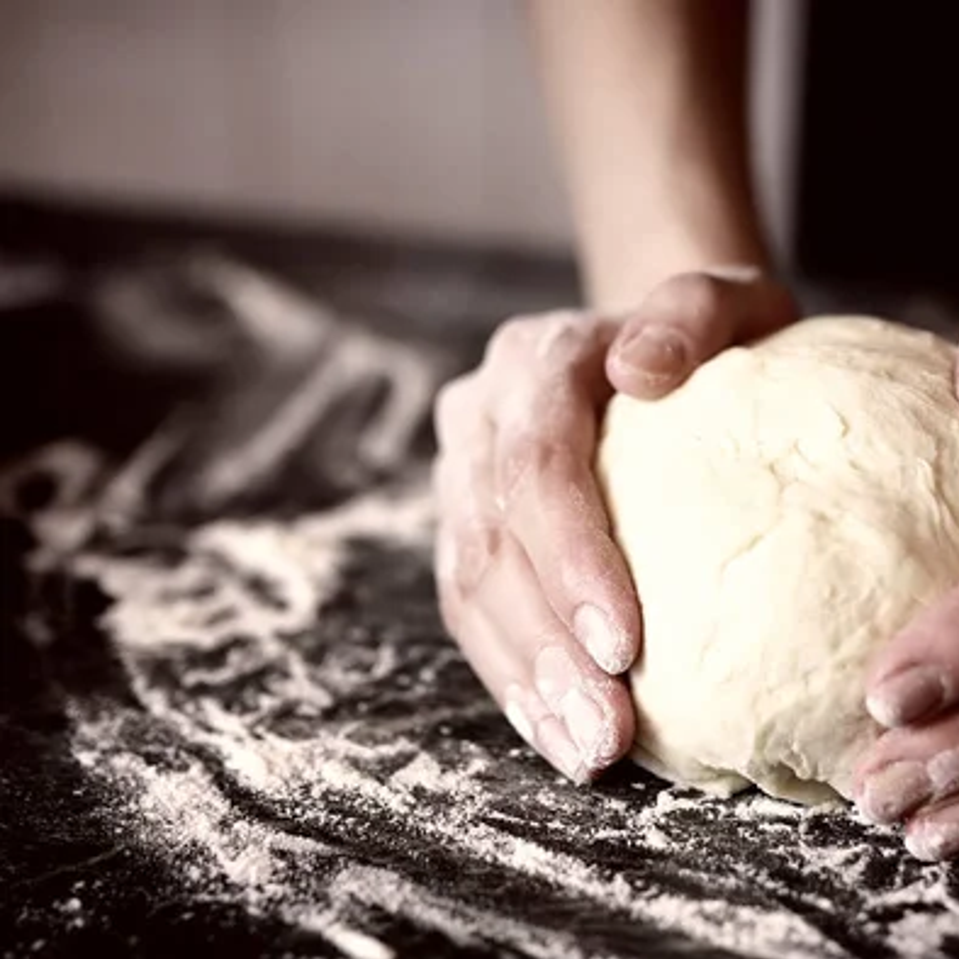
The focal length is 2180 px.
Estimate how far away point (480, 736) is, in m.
0.578
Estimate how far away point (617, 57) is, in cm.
72.0
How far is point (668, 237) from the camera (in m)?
0.681
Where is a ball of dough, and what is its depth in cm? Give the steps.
Location: (799, 541)
Opposite edges: (663, 775), (921, 332)
Size in pixels = √((921 - 663)² + (775 - 332)²) = 513 px
Physical size ≈ 12.5 cm
Depth = focal length · physical size / size in pixels = 2180 · 12.5 / 513 = 53.1 cm
